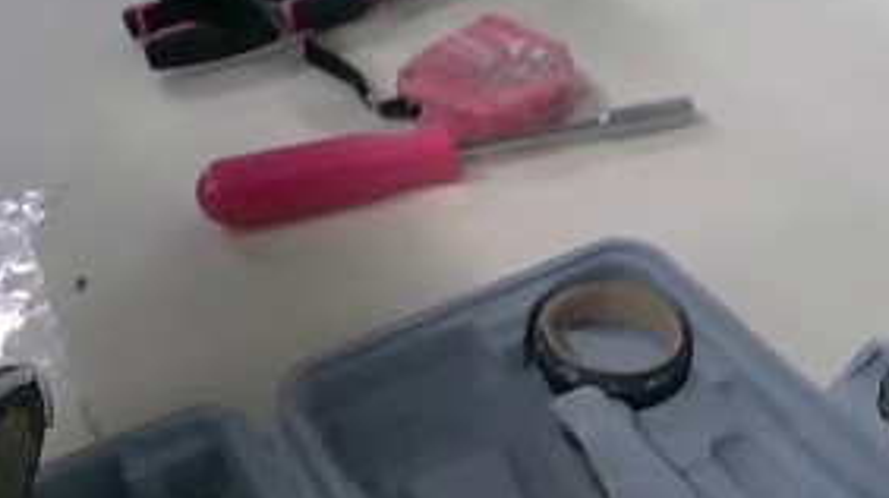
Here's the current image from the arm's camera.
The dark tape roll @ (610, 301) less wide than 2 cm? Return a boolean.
false
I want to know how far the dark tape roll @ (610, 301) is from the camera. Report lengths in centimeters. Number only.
34.5
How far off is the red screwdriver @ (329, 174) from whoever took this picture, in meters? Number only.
0.408
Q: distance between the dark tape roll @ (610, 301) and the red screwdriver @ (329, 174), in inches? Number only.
4.4
